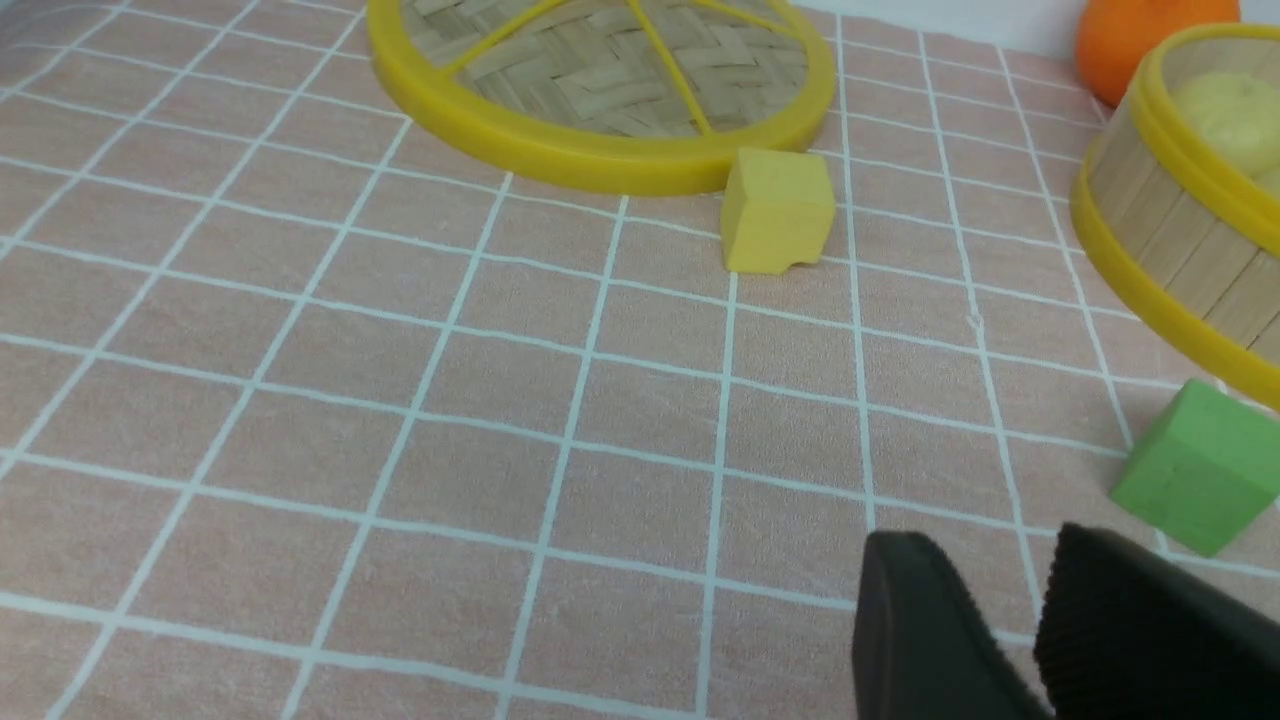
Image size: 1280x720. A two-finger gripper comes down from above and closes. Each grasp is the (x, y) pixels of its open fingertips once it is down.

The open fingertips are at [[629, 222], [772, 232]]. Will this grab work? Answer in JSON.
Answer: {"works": false, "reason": "finger_hits_object"}

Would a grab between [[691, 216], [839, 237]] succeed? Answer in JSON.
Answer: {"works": true}

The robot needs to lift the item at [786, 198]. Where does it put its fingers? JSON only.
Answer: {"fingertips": [[695, 222], [836, 236]]}

